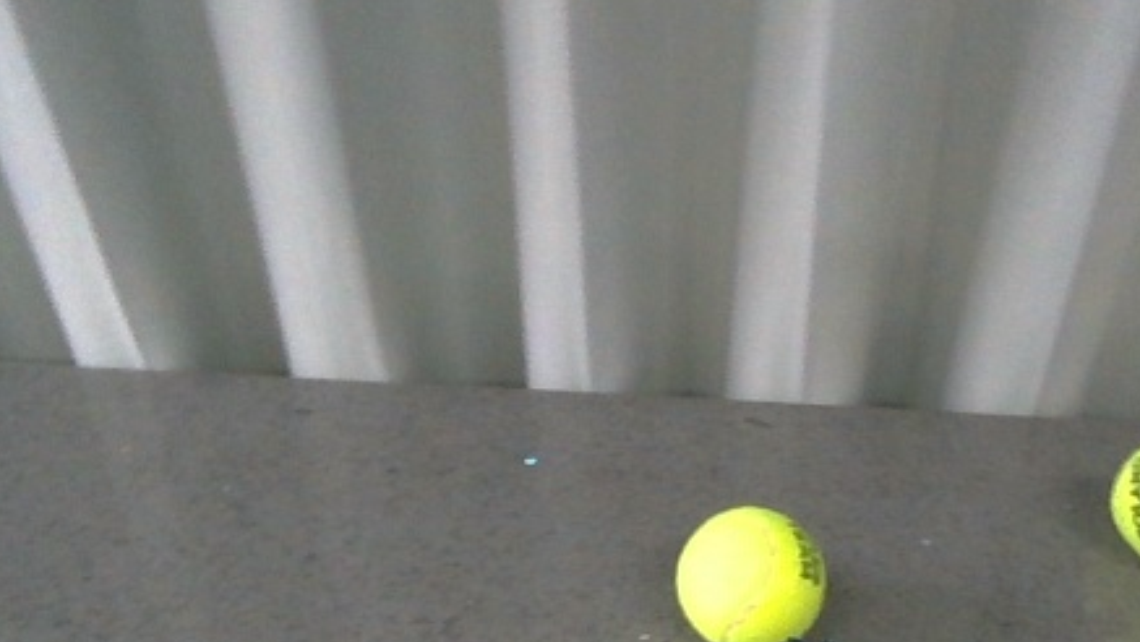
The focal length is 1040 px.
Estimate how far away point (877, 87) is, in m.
0.563
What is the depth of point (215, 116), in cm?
59.6
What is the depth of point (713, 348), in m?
0.675
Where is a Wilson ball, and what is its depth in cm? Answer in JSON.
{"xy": [752, 575], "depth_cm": 45.0}
